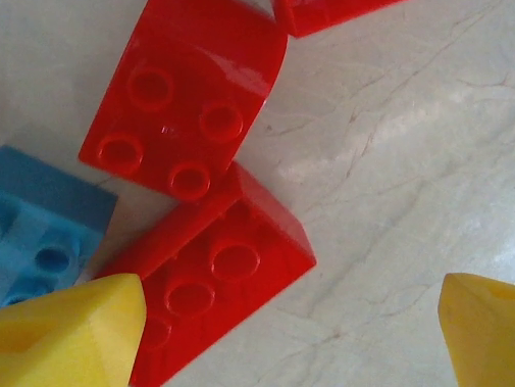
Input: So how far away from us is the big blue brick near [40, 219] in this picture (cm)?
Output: 9.1 centimetres
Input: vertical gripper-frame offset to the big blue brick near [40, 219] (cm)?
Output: 1.7 centimetres up
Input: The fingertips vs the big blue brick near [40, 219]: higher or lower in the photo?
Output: lower
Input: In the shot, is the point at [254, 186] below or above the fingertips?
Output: above
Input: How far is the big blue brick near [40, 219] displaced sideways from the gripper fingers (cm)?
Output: 5.8 centimetres to the left
